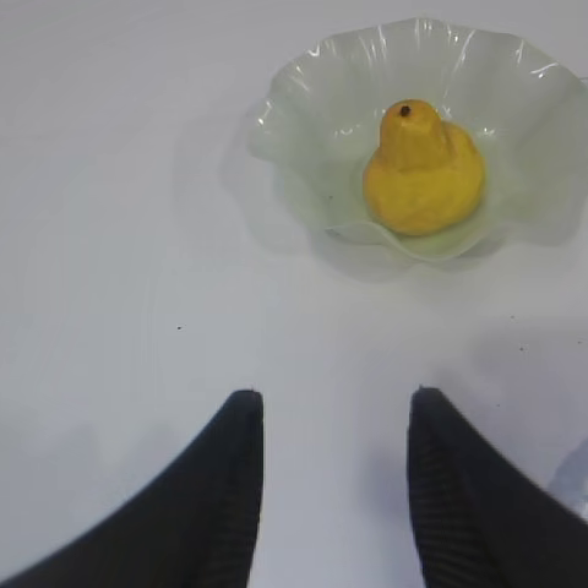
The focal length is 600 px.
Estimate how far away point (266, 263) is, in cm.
38.4
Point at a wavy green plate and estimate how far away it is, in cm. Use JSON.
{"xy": [545, 109], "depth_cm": 40.7}
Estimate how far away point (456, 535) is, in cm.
8.7
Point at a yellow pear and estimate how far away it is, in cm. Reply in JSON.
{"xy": [424, 172], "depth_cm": 34.6}
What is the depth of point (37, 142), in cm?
46.2
